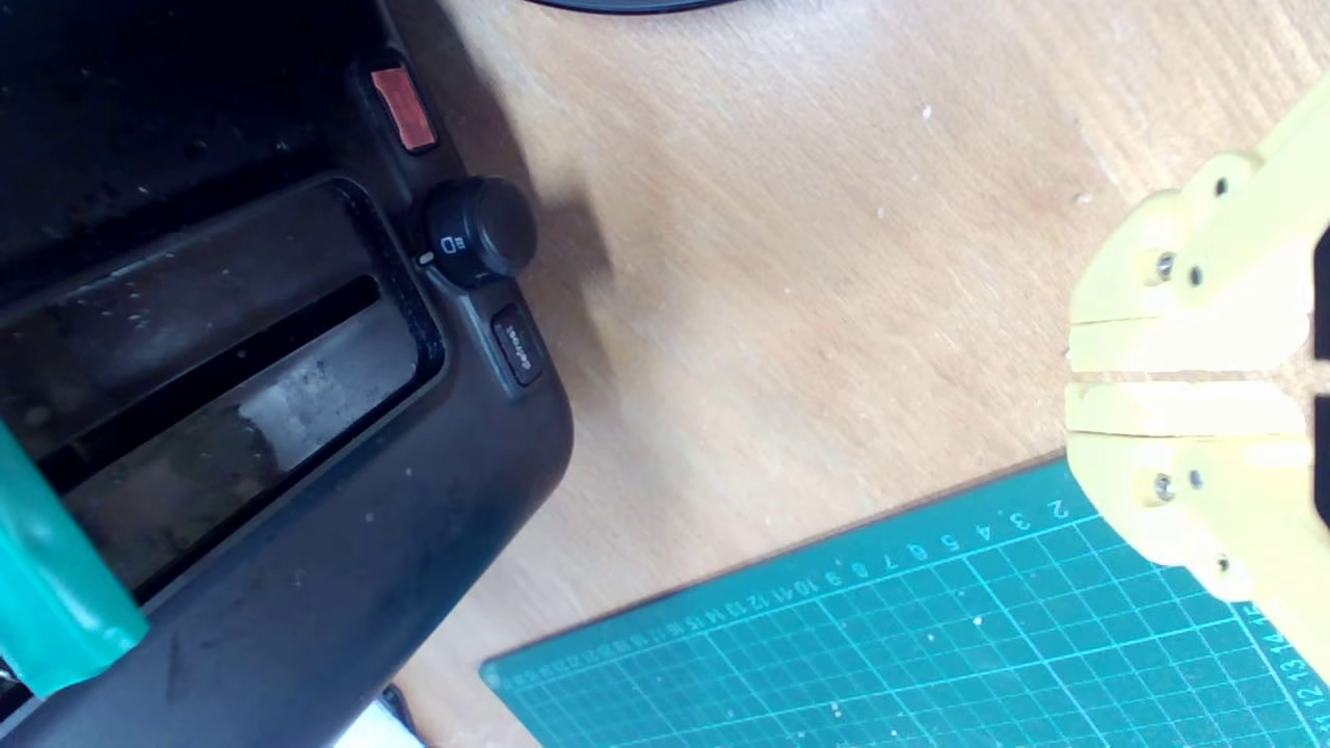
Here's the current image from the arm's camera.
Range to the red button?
Approx. 30.5 cm
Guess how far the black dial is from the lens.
Approx. 29.5 cm
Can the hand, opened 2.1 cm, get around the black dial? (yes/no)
No
